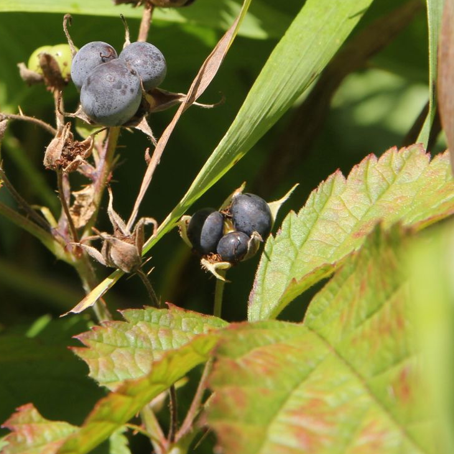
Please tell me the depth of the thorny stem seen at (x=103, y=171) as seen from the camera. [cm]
About 22 centimetres.
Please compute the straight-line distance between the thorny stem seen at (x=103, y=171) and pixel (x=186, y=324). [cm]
The distance is about 3 centimetres.
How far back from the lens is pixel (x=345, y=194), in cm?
It's roughly 22 centimetres from the lens.
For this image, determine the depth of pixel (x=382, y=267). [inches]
Around 7 inches.
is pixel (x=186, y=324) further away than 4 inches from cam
Yes
